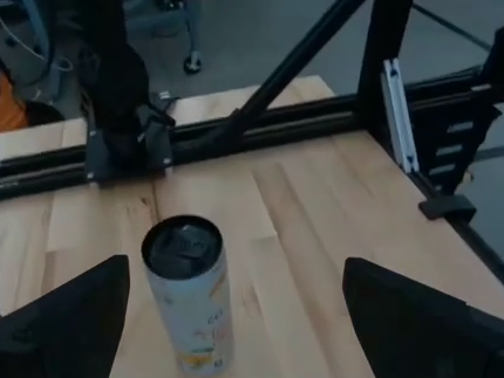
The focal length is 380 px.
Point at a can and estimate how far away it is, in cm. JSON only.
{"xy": [185, 289], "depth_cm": 23.9}
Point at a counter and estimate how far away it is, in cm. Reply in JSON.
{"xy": [305, 220], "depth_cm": 45.9}
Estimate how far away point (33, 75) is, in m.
2.670
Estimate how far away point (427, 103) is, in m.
0.571
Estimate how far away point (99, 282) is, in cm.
8.4
